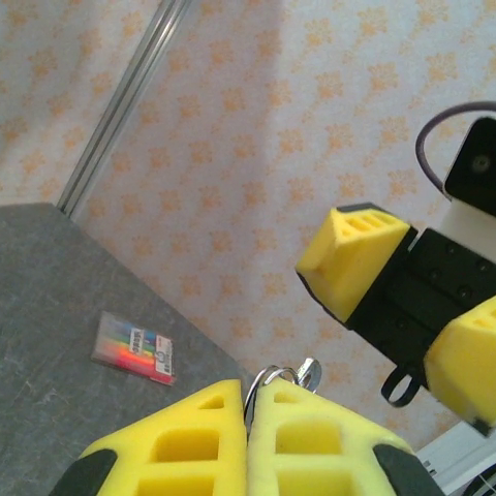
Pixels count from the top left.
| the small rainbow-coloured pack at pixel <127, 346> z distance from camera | 25.0 inches |
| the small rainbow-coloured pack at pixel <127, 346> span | 5.0 inches |
